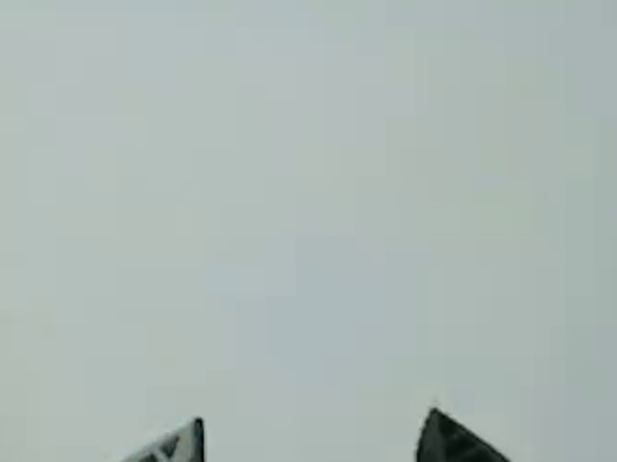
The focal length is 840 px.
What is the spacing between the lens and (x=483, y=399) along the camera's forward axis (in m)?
0.47

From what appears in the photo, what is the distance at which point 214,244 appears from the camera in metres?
0.47

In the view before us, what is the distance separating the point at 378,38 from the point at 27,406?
0.954 feet

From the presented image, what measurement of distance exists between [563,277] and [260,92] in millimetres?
190

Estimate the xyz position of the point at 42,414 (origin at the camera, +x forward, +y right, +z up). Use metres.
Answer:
(0.492, -0.158, -0.109)

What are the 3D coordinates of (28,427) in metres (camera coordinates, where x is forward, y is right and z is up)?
(0.493, -0.167, -0.117)

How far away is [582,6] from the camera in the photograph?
429mm

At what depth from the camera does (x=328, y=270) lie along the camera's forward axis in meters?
0.47

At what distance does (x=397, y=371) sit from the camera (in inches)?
18.73

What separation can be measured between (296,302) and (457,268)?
9.1cm

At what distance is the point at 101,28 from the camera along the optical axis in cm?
46.6

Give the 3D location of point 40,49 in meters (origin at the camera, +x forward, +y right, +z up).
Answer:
(0.470, -0.147, 0.099)

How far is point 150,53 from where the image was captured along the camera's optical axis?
0.46 meters

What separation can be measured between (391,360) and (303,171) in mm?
118

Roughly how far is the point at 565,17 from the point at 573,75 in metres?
0.03

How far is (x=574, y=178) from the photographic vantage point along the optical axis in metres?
0.45

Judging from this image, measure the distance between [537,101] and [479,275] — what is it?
0.10 metres

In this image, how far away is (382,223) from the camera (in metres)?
0.46
